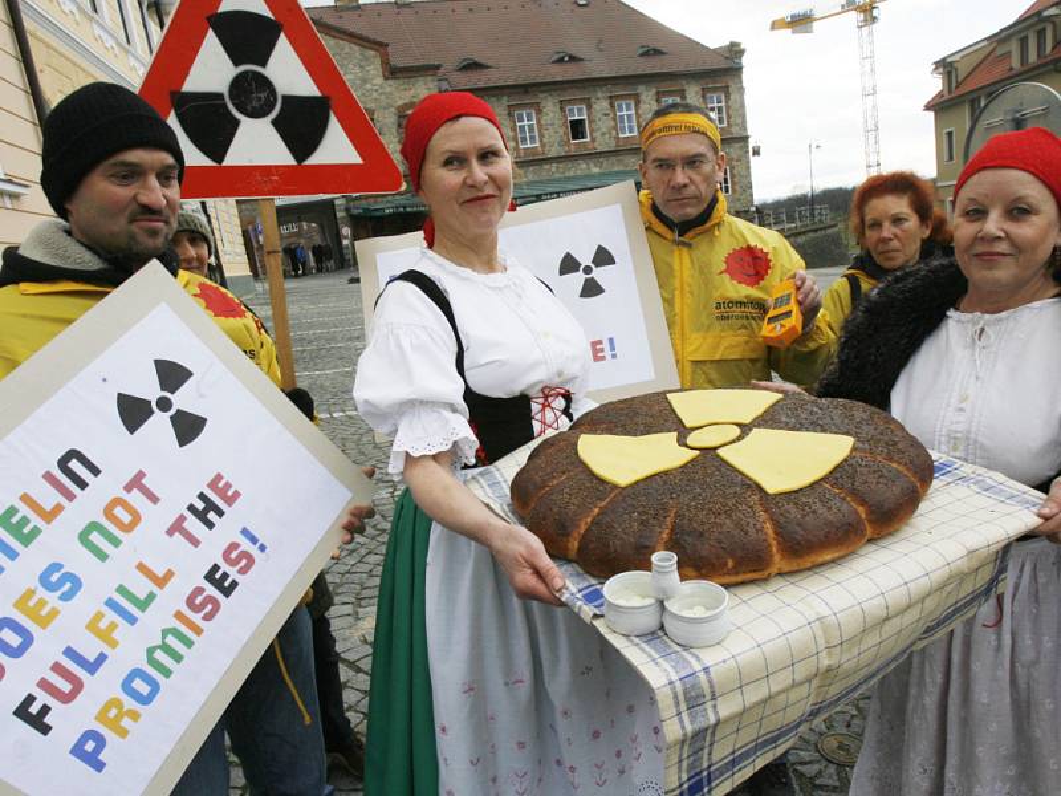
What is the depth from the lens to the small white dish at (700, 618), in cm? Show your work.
Opposite edges: (696, 580), (696, 648)
Real size parallel to the image plane ≈ 9.3 cm
Size in the image = 648 − 580 = 68 px
Focal length ≈ 630 px
Distance from the camera = focal length × real size ÷ size in the image = 630 × 9.3 ÷ 68 = 86.2 cm
